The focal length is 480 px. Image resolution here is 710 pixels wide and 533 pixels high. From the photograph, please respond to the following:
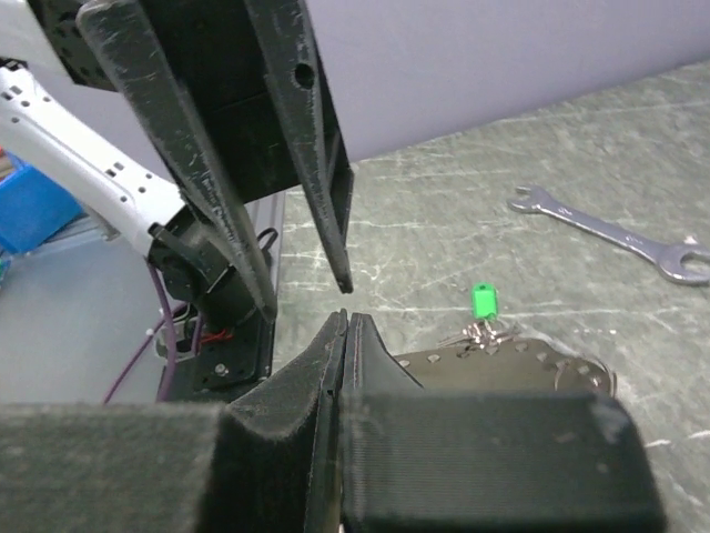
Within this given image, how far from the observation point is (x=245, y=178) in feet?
0.73

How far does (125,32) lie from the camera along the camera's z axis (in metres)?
0.16

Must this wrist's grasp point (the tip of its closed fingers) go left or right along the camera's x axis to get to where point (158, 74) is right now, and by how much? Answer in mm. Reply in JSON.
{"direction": "left", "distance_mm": 68}

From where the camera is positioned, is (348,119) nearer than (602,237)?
No

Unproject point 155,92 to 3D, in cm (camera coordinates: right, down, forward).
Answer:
(-6.9, -6.1, 16.9)

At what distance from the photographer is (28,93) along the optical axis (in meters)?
0.43

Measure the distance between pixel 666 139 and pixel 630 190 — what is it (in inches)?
4.14

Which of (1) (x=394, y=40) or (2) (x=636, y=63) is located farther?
(2) (x=636, y=63)

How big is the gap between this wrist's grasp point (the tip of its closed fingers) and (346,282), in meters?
0.04

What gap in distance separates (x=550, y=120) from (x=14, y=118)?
62.6cm

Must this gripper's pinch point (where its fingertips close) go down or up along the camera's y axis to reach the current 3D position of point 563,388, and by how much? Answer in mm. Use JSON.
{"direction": "down", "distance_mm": 80}

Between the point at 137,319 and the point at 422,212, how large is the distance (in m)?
0.39

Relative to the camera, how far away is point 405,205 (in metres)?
0.62

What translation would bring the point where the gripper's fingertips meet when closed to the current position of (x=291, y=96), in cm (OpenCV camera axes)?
(-2.3, -8.0, 2.6)

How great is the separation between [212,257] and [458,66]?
17.64 inches

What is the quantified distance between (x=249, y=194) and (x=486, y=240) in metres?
0.36

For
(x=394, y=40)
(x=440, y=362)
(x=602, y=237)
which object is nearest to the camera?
(x=440, y=362)

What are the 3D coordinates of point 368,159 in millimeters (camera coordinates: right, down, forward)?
(22, -163, 735)

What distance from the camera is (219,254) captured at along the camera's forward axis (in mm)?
471

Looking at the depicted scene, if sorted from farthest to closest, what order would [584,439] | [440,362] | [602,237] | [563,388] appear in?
[602,237], [440,362], [563,388], [584,439]

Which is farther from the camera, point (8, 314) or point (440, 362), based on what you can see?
point (8, 314)

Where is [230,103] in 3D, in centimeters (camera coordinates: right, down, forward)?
(-5.0, -6.6, 19.5)

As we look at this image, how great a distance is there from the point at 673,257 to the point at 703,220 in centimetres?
6.8

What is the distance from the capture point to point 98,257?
2.496ft

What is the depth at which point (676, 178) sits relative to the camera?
0.52 meters

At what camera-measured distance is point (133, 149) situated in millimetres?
762

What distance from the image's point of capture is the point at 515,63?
0.68 meters
